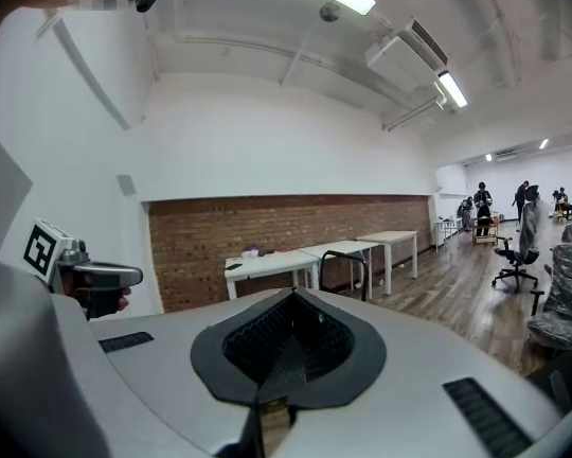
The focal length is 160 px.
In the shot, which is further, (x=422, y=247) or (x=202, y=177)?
(x=422, y=247)

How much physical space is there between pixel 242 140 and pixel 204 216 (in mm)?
932

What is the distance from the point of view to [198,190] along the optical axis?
146.9 cm

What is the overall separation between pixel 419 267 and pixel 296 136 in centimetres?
305.4

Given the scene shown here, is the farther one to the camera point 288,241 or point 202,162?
point 288,241

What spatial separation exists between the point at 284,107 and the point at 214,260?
80.86 inches

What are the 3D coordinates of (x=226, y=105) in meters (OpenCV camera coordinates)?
(-0.718, -1.417, 1.497)

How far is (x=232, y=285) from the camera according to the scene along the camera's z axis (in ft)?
3.939

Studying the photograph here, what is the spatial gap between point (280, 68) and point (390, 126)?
2.267m

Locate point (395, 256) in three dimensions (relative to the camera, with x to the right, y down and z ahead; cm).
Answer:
(205.9, 54.8, 266.2)

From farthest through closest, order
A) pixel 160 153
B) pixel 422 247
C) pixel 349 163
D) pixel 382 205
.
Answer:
pixel 422 247
pixel 382 205
pixel 349 163
pixel 160 153

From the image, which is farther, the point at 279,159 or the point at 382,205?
the point at 382,205

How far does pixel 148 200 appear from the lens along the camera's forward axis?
1.303 meters

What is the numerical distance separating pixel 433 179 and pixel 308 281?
13.803ft

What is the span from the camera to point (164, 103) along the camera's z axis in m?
1.251

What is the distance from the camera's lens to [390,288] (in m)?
1.823

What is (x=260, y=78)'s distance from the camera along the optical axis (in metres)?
1.609

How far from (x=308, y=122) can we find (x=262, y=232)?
158.4 cm

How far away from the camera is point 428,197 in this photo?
3171mm

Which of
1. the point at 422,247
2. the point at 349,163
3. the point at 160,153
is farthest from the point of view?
the point at 422,247

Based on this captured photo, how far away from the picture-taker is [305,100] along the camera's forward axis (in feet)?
6.056

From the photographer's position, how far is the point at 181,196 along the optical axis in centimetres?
141.7

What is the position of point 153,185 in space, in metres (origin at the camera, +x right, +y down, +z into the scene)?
(-1.328, -0.406, 1.306)
